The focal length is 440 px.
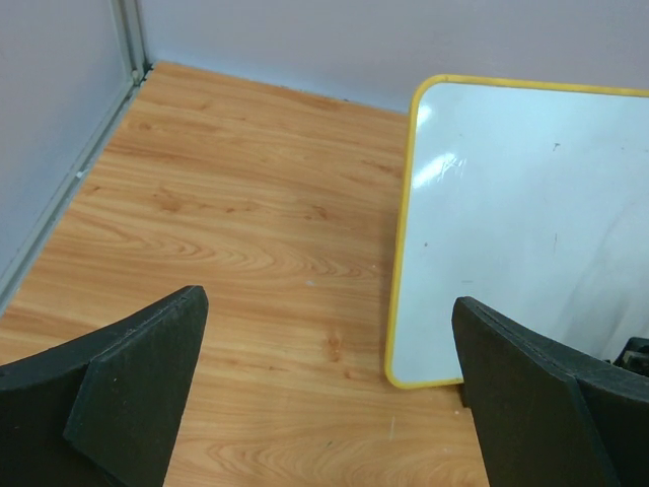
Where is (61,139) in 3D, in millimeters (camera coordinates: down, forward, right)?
(-129, 545, -327)

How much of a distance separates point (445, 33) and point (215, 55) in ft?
1.154

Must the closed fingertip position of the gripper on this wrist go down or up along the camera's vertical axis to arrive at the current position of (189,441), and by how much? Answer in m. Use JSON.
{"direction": "down", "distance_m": 0.154}

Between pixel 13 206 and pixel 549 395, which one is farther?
pixel 13 206

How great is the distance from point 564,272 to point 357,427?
0.846 feet

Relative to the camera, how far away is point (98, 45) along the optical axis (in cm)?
59.4

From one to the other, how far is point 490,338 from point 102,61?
0.673 meters

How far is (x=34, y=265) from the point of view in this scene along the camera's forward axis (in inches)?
17.92

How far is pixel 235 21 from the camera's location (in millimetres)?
646

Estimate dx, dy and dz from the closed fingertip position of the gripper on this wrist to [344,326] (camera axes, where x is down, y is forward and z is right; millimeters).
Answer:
(69, 322, 20)

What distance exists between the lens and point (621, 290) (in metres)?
0.458

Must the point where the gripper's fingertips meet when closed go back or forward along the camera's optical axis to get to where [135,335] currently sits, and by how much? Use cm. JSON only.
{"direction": "back", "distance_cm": 5.0}

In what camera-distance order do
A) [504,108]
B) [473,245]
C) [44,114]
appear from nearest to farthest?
1. [504,108]
2. [473,245]
3. [44,114]

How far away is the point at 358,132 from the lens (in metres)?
0.667

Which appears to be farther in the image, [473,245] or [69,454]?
[473,245]

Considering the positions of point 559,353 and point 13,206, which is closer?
point 559,353

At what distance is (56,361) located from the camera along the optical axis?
0.083 metres

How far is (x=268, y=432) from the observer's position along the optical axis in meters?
0.395

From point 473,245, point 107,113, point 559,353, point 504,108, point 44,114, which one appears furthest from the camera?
point 107,113

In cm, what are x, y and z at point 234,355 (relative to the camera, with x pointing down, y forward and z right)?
(11.1, 43.2, -8.8)

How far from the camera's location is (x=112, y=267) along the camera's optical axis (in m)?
0.467

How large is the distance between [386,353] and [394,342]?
0.59 inches

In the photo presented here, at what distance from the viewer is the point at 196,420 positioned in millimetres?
392

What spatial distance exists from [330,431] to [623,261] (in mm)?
347

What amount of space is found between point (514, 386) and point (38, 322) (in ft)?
1.495

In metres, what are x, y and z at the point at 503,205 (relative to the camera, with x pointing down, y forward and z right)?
(-0.035, 0.403, 0.166)

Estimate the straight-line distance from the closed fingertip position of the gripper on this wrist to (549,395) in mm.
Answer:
80
